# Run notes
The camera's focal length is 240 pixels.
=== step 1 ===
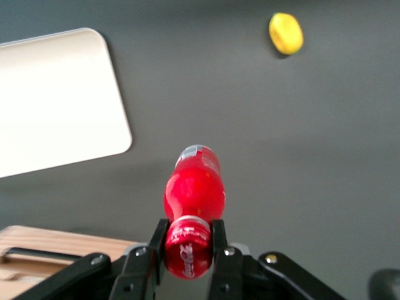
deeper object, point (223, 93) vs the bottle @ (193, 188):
Point (223, 93)
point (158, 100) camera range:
21.0 inches
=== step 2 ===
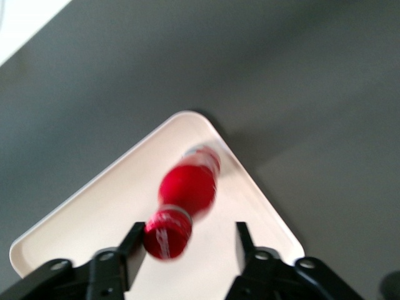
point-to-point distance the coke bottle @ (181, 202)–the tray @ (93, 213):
9.3 inches
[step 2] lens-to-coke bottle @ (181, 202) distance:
6.3 inches
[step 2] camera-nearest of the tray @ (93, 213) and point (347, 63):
Point (347, 63)
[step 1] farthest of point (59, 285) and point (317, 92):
Point (317, 92)
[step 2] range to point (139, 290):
14.2 inches
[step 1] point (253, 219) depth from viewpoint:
24.1 inches
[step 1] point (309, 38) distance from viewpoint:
20.7 inches
